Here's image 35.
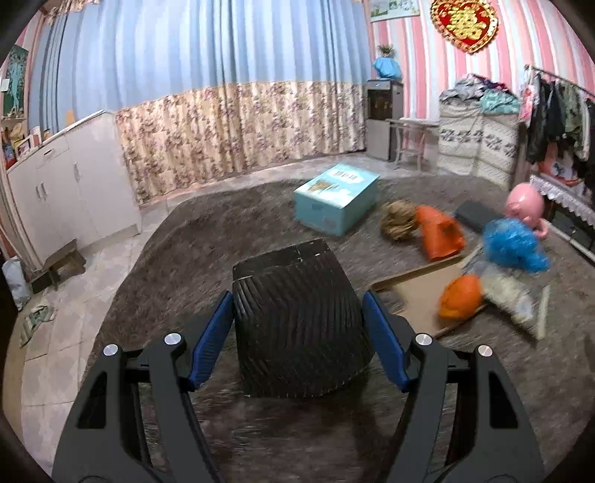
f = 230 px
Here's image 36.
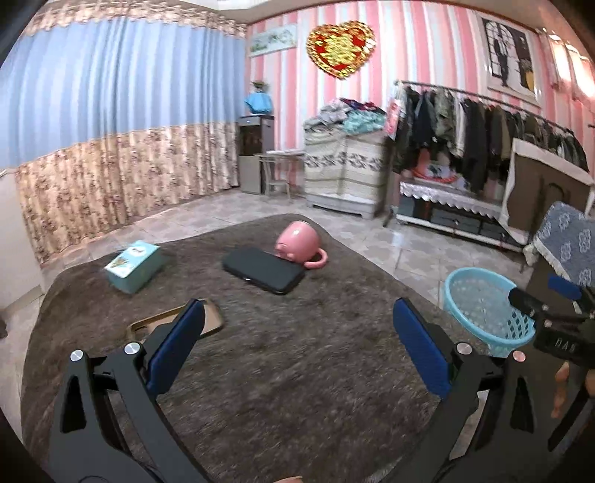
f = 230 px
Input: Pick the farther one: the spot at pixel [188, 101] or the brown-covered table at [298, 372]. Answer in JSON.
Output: {"value": "spot at pixel [188, 101]"}
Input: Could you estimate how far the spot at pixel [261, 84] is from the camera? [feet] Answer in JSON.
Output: {"value_ft": 8.3}
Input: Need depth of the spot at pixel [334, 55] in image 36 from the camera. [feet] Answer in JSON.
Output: {"value_ft": 6.6}
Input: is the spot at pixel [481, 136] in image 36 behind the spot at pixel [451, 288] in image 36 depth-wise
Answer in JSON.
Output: {"value": true}
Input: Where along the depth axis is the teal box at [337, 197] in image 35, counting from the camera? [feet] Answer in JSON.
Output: {"value_ft": 0.9}
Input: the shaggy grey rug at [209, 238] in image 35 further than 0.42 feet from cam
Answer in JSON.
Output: {"value": true}
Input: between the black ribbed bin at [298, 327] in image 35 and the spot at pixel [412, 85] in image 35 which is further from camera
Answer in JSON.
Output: {"value": "spot at pixel [412, 85] in image 35"}
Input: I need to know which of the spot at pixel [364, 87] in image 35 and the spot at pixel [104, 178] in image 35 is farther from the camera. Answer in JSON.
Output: {"value": "spot at pixel [364, 87] in image 35"}
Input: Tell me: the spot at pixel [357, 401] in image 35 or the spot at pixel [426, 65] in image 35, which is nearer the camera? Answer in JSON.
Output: {"value": "spot at pixel [357, 401] in image 35"}
